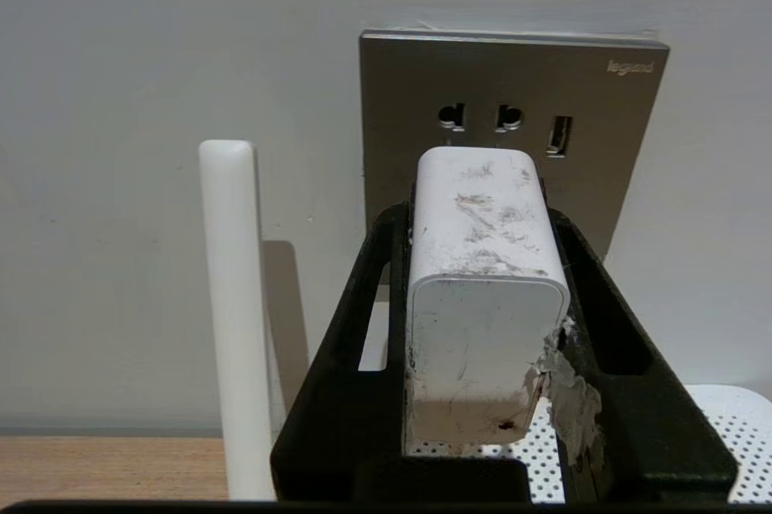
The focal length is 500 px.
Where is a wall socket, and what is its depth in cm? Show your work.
Position in the image: (542, 96)
Opposite edges: (364, 138), (638, 148)
Size in the image = sqrt((638 - 364)^2 + (148 - 138)^2) = 274 px
True size: about 8.3 cm
Depth = focal length * true size / size in the image = 500 * 8.3 / 274 = 15.1 cm
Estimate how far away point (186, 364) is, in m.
0.21
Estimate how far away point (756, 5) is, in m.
0.14
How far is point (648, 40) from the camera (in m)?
0.14
